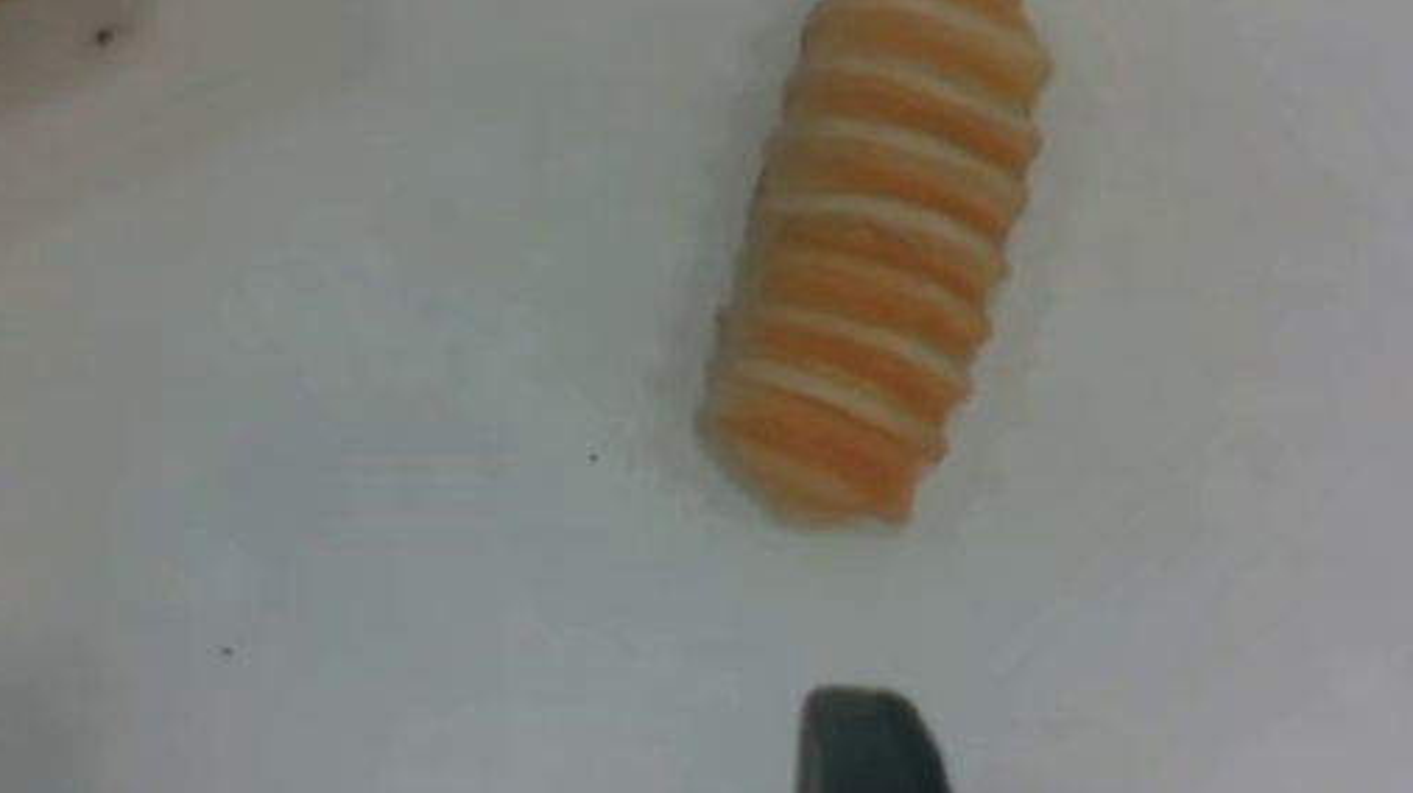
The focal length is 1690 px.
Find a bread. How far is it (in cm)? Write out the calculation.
Pixel: (906, 141)
Edge pixels: (754, 204), (1005, 274)
Size in the image = √((1005 − 754)² + (274 − 204)²) = 261 px
Physical size ≈ 6.1 cm
Depth = focal length × physical size / size in the image = 1690 × 6.1 / 261 = 39.5 cm
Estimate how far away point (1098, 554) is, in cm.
41.7
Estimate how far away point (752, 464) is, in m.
0.40
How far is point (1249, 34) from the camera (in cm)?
44.9
